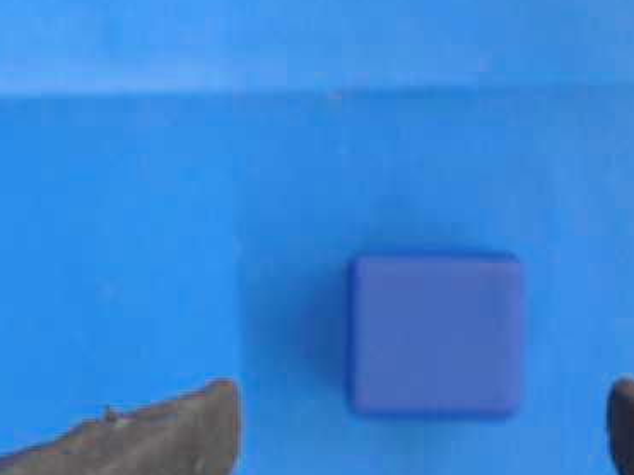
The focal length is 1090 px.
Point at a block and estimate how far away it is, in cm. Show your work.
Pixel: (433, 320)
Endpoints: (351, 335), (522, 335)
Span in pixels = 522 - 351 = 171 px
Physical span ~ 3.9 cm
Depth = focal length * physical span / span in pixels = 1090 * 3.9 / 171 = 24.9 cm
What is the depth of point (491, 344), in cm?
24.6
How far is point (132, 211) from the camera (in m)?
0.28
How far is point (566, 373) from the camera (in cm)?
29.0
